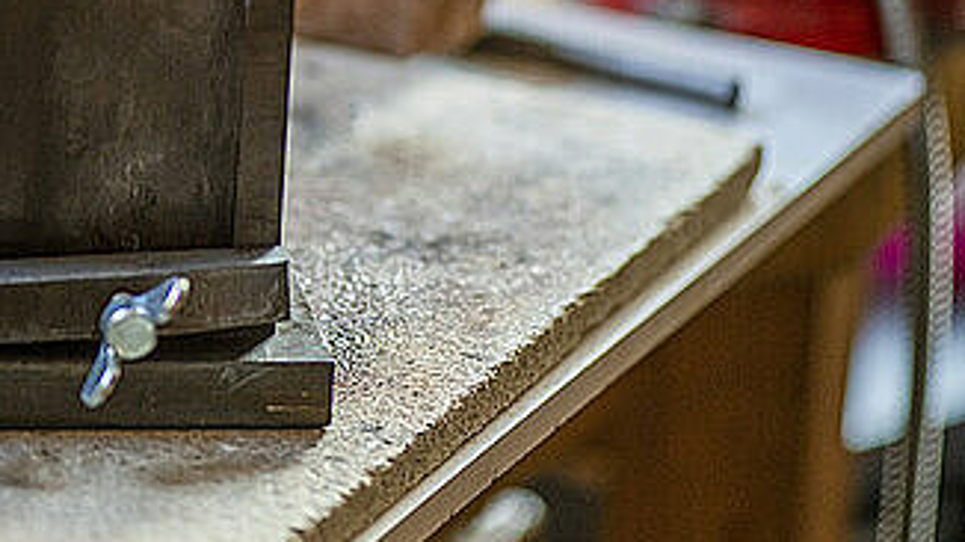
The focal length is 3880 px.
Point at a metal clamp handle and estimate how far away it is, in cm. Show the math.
Location: (128, 336)
Opposite edges: (81, 401), (173, 276)
Apparent span = √((173 - 81)² + (401 - 276)²) = 155 px
True span ≈ 3.7 cm
Depth = focal length × true span / apparent span = 3880 × 3.7 / 155 = 92.6 cm
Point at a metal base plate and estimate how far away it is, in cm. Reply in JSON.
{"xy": [78, 285], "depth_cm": 93.3}
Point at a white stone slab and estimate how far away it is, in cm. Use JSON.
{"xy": [407, 321], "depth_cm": 100.1}
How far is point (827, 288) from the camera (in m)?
1.267
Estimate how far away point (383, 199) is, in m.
1.084
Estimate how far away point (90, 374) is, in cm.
93.3
